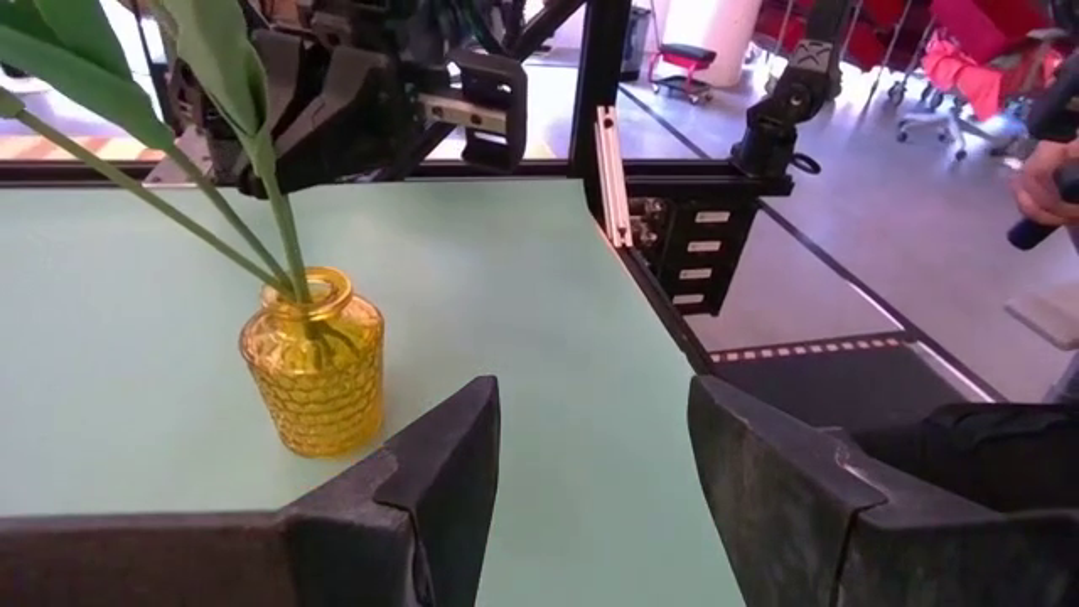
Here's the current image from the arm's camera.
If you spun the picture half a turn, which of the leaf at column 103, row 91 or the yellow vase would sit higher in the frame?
the yellow vase
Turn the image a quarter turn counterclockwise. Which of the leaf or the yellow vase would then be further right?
the yellow vase
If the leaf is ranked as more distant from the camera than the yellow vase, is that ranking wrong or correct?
wrong
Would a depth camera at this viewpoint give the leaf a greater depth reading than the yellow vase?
no
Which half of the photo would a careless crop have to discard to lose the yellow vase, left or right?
left
